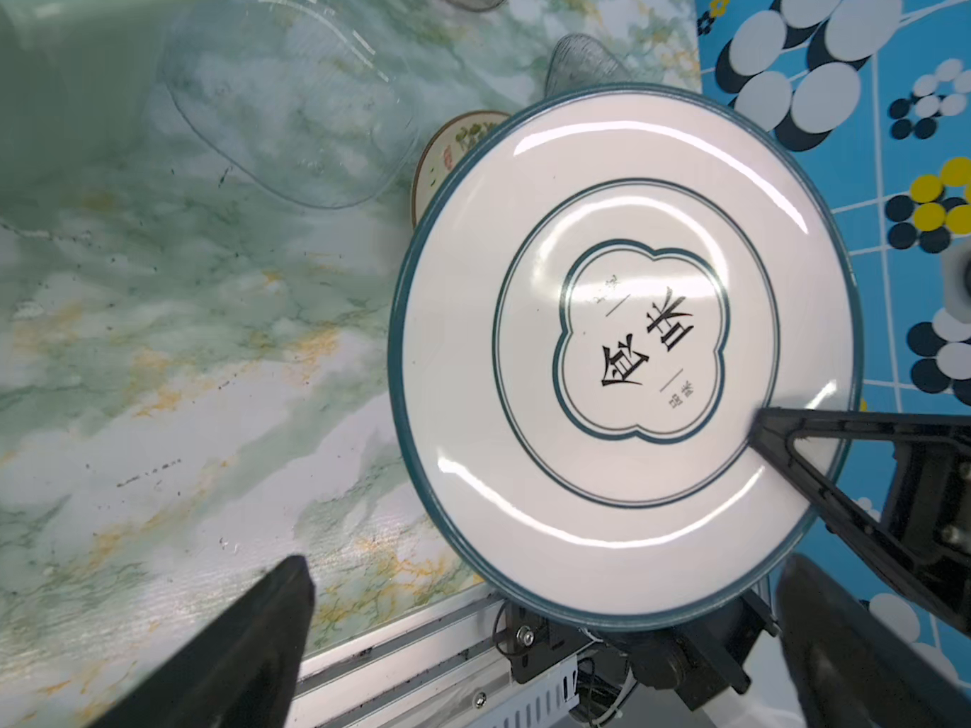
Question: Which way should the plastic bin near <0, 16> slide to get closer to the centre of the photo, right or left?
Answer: Right.

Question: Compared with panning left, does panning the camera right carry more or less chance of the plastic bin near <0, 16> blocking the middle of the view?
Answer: Less.

